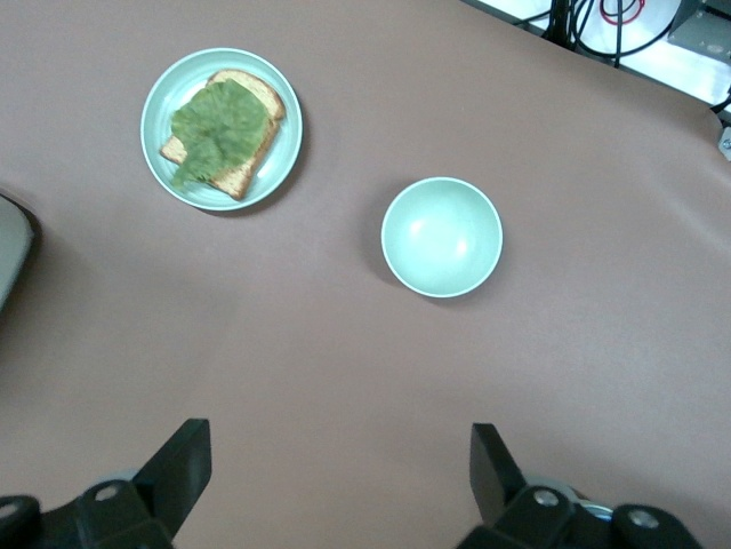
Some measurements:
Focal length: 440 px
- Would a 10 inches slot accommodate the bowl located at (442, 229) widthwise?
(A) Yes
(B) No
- (A)
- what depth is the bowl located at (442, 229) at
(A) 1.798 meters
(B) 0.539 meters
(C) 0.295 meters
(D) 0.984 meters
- (B)
